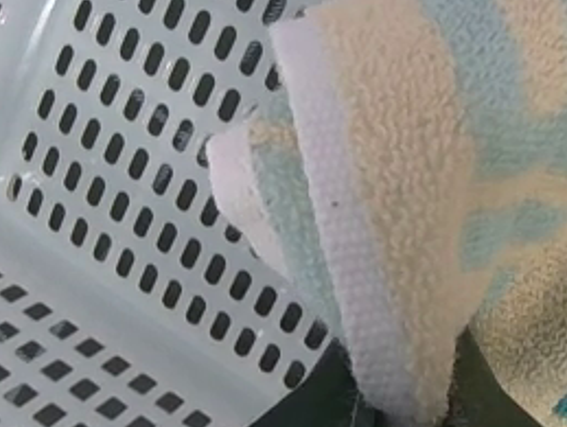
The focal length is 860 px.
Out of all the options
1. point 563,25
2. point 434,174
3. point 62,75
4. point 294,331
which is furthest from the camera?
point 62,75

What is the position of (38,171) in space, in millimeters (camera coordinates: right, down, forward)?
(-77, -13, 292)

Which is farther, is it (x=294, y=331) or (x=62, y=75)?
(x=62, y=75)

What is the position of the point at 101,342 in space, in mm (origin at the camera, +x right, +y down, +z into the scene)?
(-54, 40, 274)

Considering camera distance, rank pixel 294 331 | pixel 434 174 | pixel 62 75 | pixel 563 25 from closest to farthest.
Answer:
pixel 434 174, pixel 563 25, pixel 294 331, pixel 62 75

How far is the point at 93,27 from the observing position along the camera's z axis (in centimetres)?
27.4

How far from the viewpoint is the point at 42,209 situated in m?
0.292

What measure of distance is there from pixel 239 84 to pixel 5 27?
7.8cm

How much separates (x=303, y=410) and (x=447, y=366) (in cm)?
2.1

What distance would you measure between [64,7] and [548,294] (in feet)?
0.593

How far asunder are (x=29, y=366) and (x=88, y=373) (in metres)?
0.016

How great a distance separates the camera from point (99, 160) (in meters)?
0.280

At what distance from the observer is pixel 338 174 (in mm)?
106

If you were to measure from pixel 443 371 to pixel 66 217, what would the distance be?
0.205 meters

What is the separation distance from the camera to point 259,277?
0.261 m

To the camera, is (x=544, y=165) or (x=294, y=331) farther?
(x=294, y=331)

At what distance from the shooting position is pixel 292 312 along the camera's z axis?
0.262 meters

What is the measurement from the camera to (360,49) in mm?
116

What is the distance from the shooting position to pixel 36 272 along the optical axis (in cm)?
28.7

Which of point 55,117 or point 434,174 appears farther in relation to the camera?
point 55,117

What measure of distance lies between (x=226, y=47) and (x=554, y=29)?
13.9cm

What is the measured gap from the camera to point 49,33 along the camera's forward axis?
0.923ft

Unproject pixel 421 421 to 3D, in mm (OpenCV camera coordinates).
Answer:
(17, 25, 101)
